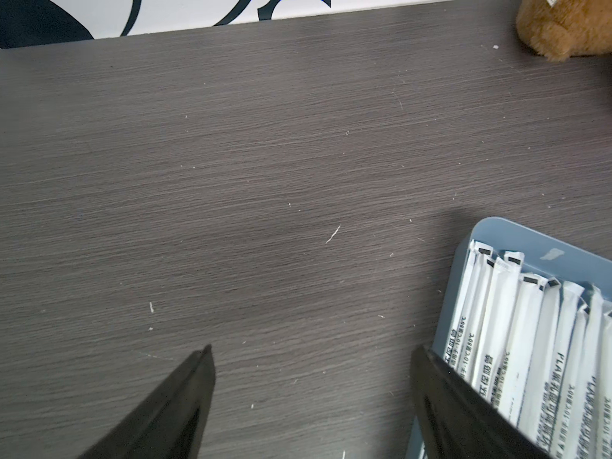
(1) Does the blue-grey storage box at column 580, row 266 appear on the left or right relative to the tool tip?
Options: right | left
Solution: right
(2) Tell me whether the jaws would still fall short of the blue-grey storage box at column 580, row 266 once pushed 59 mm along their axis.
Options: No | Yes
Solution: Yes
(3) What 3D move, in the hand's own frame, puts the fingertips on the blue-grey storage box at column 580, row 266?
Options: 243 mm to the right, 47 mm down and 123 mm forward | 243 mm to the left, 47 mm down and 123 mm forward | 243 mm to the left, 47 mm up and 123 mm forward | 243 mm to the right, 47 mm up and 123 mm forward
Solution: 243 mm to the right, 47 mm down and 123 mm forward
